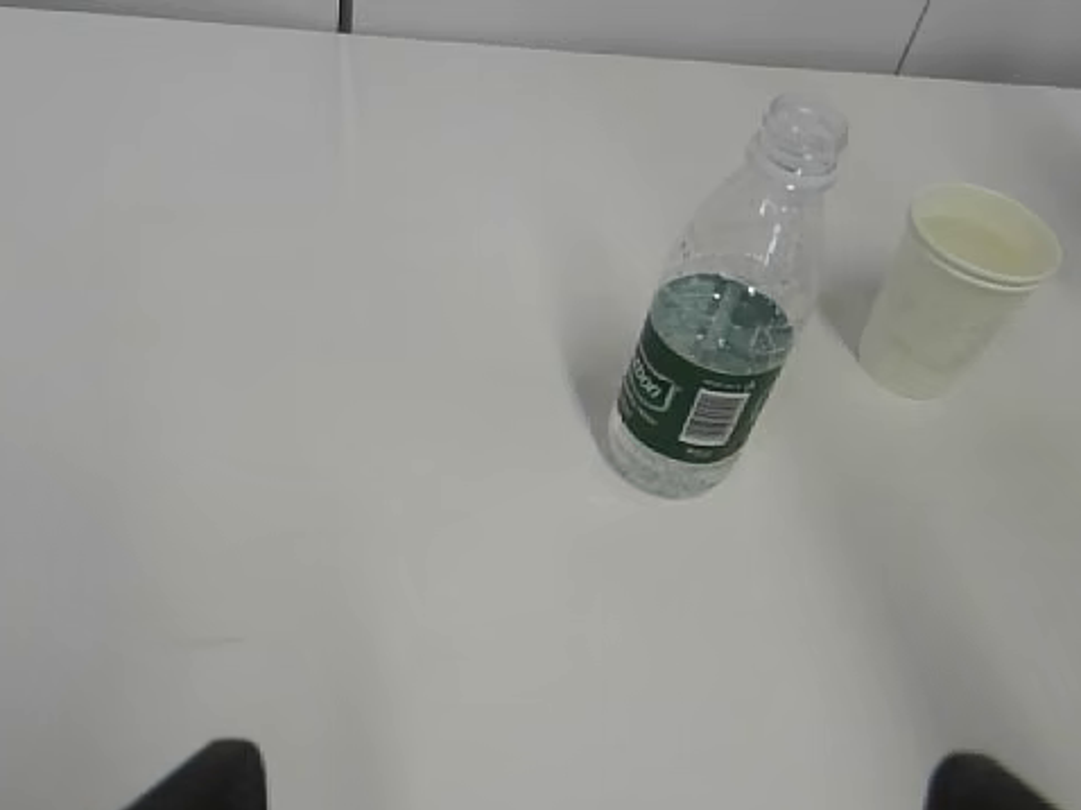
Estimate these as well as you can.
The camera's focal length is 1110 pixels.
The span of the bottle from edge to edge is 6 centimetres.
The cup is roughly 6 centimetres across.
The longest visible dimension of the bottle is 17 centimetres.
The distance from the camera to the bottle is 41 centimetres.
